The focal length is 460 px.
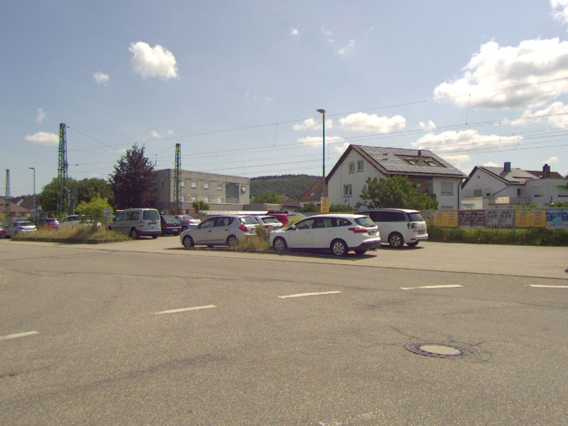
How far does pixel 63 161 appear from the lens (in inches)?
1807

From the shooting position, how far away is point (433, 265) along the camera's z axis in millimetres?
13327

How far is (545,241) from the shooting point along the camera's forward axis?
20.5 m

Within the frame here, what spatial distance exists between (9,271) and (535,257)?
15796 mm

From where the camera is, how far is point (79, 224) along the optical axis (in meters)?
27.6

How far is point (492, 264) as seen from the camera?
1300cm

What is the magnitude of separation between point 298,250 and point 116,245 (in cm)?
960

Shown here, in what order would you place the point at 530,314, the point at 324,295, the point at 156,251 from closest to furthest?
1. the point at 530,314
2. the point at 324,295
3. the point at 156,251

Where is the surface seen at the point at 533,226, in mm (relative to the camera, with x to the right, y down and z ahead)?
(11585, 588, 22316)

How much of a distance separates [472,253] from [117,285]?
11680mm

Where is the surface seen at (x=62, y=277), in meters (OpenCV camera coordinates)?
(-5.79, 1.61, 11.60)

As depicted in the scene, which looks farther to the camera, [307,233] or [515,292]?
[307,233]

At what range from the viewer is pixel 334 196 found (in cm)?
6093

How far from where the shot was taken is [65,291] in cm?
916

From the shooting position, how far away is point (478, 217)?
2360 centimetres

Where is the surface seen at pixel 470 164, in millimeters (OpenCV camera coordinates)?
(26884, -6764, 68752)

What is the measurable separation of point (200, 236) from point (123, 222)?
9621 millimetres

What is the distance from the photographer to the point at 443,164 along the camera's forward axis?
57106mm

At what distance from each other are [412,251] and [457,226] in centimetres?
860

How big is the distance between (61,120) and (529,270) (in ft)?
152

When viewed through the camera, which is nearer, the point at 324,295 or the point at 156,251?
the point at 324,295

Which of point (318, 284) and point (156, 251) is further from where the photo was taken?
point (156, 251)

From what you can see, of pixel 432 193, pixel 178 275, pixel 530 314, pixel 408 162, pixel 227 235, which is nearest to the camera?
pixel 530 314
